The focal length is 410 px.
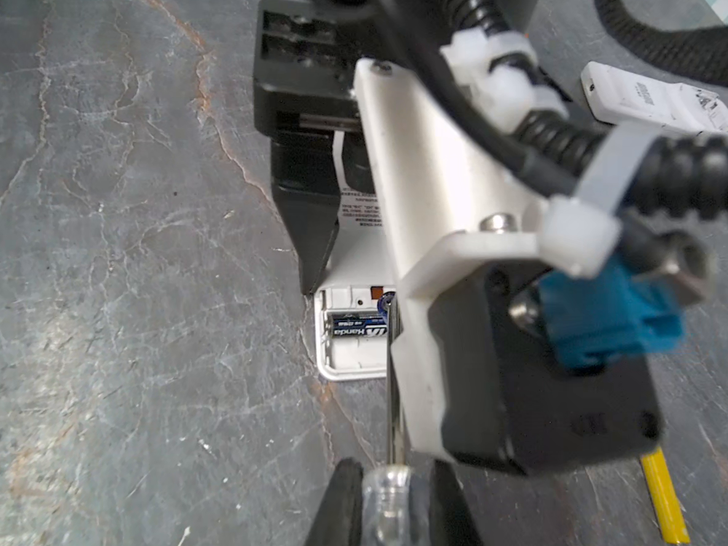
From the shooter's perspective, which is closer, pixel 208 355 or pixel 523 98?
pixel 523 98

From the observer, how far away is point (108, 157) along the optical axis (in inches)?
8.08

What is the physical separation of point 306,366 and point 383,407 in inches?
1.47

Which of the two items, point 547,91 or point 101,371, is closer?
point 547,91

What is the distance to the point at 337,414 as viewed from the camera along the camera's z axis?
0.176 metres

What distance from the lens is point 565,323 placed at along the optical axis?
0.060m

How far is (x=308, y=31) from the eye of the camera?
0.428ft

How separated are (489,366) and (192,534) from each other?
13.4 cm

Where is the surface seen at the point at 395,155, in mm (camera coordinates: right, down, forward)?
(7, -25, 92)

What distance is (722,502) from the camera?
0.196m

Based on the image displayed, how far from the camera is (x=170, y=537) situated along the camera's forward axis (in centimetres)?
14.8

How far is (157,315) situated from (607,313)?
171mm

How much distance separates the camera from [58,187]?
0.193 m

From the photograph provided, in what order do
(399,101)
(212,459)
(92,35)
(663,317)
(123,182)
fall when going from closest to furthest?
(663,317) < (399,101) < (212,459) < (123,182) < (92,35)

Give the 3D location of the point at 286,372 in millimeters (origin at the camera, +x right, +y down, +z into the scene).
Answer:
(-32, 38, 179)

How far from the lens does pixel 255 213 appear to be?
0.686 ft

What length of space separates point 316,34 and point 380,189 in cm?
6.8

